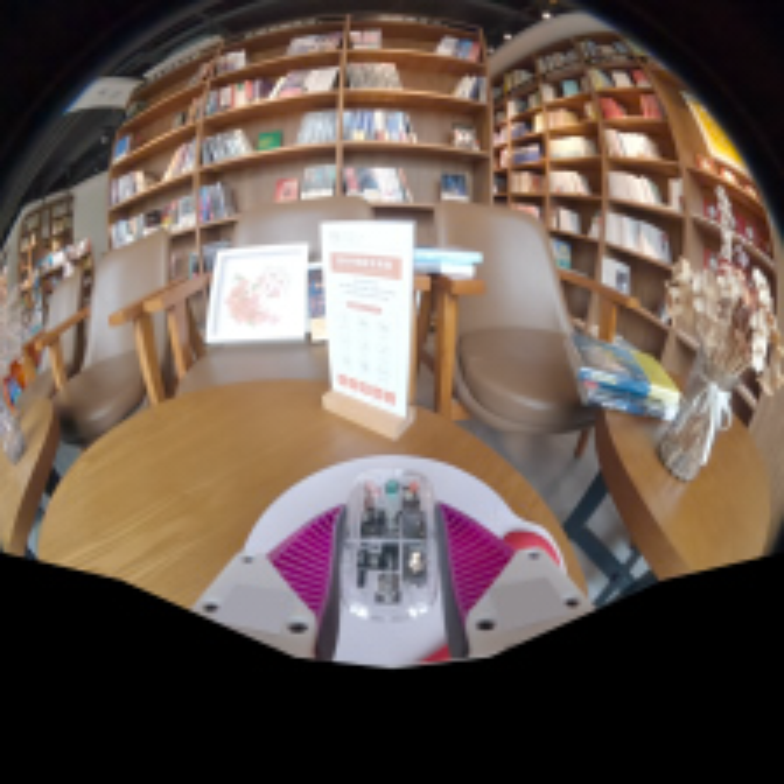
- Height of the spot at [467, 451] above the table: 0 mm.
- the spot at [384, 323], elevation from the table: 121 mm.
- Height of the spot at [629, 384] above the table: 41 mm.
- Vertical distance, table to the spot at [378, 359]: 80 mm.
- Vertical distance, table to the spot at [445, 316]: 16 mm.
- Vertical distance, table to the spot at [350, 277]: 162 mm.
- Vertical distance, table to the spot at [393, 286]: 159 mm.
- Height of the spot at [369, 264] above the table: 176 mm.
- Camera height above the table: 223 mm.
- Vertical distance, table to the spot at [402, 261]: 183 mm.
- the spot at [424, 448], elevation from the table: 0 mm.
